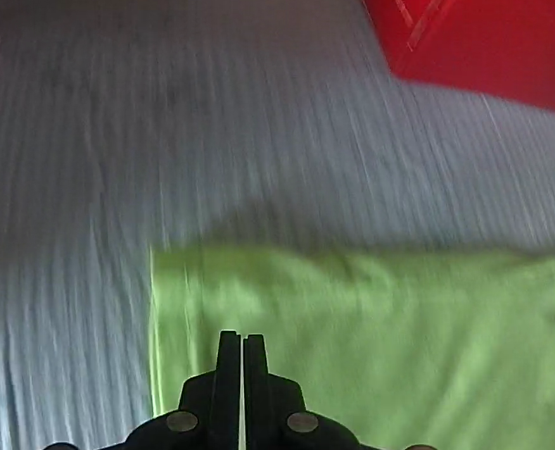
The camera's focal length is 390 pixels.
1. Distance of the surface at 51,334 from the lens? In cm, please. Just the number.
14.9
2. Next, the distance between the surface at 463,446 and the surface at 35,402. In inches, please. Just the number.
8.2
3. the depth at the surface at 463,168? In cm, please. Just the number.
21.2
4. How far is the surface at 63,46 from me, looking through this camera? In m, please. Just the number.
0.198
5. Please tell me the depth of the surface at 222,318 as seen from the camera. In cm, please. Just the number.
16.0
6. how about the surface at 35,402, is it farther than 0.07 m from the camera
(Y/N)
Y
